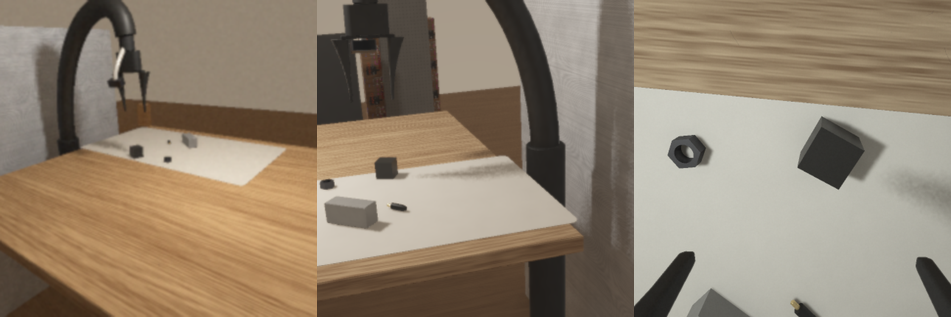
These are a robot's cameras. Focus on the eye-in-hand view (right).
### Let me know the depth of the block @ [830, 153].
Depth: 22.4 cm.

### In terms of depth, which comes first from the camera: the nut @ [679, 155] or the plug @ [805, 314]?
I'd say the nut.

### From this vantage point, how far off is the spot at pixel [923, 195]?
Its depth is about 26.9 cm.

